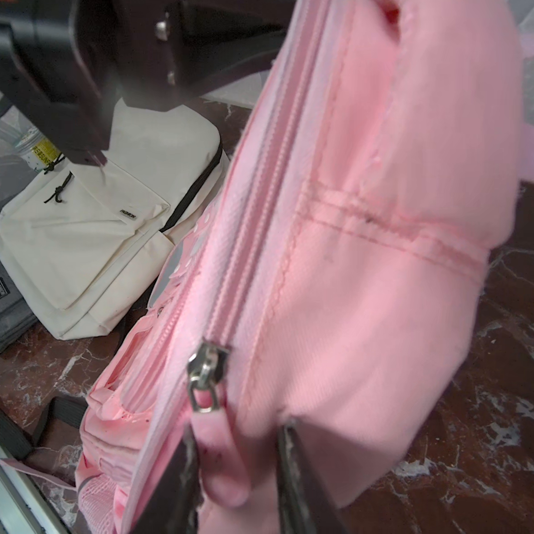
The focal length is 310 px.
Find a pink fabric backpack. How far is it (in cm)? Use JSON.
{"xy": [324, 285], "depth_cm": 8.3}
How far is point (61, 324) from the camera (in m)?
0.43
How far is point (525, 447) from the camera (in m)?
0.31
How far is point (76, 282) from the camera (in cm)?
45.5
